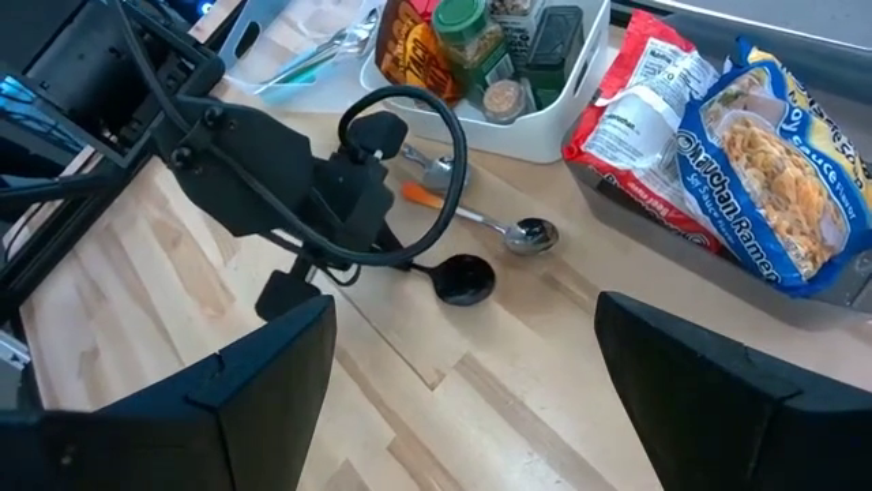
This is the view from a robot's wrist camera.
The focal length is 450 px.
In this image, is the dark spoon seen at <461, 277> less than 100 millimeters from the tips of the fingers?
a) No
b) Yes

a

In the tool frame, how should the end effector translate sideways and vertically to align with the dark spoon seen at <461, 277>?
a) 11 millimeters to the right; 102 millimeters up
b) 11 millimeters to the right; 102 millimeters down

b

